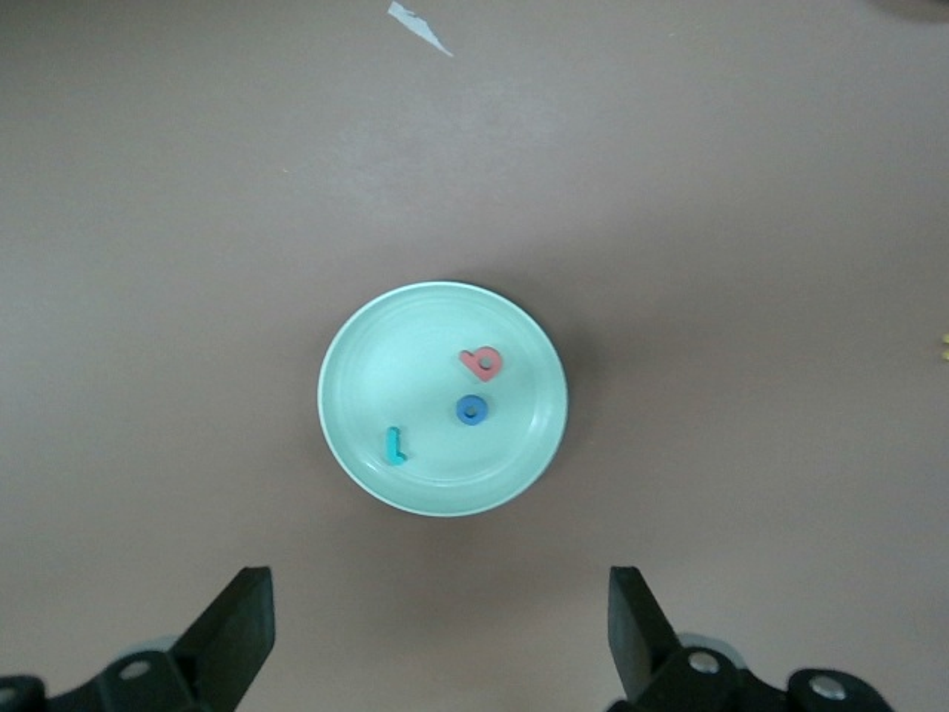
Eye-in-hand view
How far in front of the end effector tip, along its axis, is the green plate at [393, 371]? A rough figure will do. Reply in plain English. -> Roughly 12 in ahead of the tips.
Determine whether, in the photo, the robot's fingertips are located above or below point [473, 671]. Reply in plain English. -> In the photo, the robot's fingertips are above point [473, 671].
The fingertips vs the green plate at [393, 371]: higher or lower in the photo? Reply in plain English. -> In the photo, the fingertips appear lower than the green plate at [393, 371].
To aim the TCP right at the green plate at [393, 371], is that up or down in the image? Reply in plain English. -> Camera frame says up.
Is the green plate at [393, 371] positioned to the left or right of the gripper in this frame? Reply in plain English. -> Left, I think.
